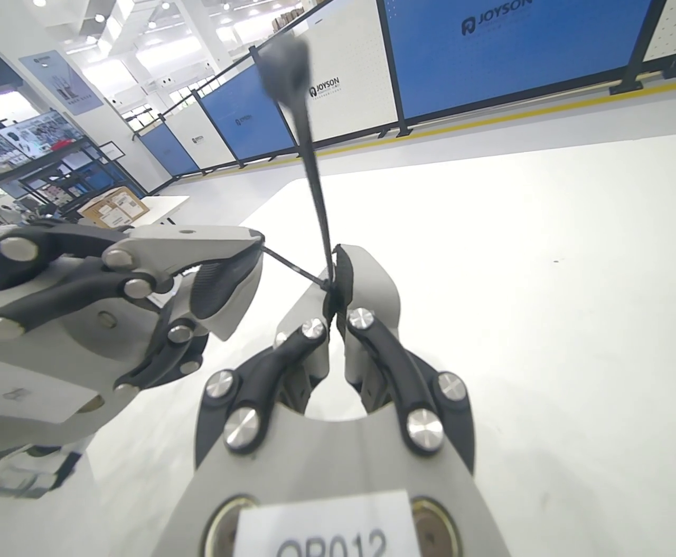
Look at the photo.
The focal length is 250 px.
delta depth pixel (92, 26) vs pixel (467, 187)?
Pixel (92, 26) sits deeper in the scene than pixel (467, 187), by 331.3cm.
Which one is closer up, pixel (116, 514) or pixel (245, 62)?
Comparing pixel (116, 514) with pixel (245, 62), the nearer to the camera is pixel (116, 514).
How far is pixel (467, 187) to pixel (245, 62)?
distance from pixel (467, 187) to pixel (245, 62) is roughly 312.7cm
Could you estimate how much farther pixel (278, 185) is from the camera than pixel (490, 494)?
The front-to-back separation from pixel (490, 494) back to pixel (278, 185) is 227.6cm.
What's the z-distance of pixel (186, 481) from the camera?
The distance between the lens and pixel (186, 481) is 19.2cm.
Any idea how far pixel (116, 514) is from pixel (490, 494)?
The direct distance between pixel (116, 514) and pixel (490, 494) works out to 28.9cm.
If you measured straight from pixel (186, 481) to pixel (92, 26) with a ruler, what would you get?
Measured in 3D, the distance from pixel (186, 481) to pixel (92, 26) is 652.7cm.
